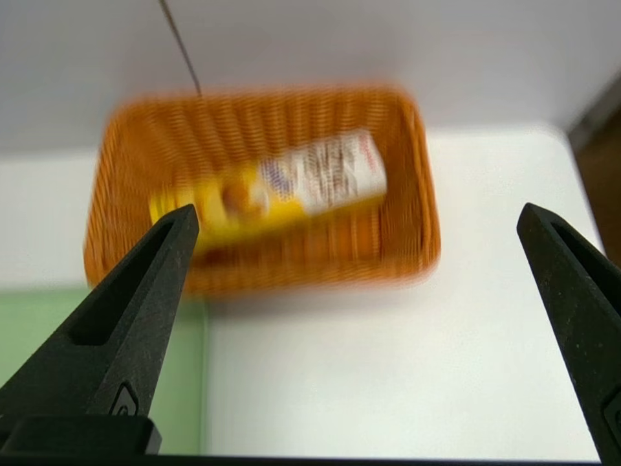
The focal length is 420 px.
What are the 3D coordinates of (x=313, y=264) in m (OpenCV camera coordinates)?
(0.003, 0.032, 0.431)

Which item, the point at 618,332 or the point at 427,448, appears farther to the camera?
the point at 427,448

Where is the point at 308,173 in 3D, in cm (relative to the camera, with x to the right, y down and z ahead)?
(-0.1, -5.5, 39.5)

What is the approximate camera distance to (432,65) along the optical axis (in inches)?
15.80

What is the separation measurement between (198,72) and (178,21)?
0.179 feet

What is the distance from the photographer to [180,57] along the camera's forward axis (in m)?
0.374

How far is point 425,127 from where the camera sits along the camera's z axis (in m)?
0.492

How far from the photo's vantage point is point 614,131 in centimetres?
135.5

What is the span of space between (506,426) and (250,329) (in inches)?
9.95

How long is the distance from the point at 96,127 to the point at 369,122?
29.3cm

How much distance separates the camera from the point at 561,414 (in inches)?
14.63

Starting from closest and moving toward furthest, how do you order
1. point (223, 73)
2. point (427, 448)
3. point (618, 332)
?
point (618, 332)
point (427, 448)
point (223, 73)

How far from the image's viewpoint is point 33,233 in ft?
1.510

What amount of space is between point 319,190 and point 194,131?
15.5 centimetres

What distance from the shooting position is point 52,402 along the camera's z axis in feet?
0.204

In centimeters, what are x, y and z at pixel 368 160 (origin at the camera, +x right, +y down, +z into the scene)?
(5.5, -6.9, 39.5)

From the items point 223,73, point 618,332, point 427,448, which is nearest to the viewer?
point 618,332

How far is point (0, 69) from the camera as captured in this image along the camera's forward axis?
1.235 feet

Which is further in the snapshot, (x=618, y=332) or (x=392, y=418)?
(x=392, y=418)

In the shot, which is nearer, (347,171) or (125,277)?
(125,277)

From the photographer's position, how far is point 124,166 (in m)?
0.404

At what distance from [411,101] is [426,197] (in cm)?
10.6

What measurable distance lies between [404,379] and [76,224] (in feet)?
1.253
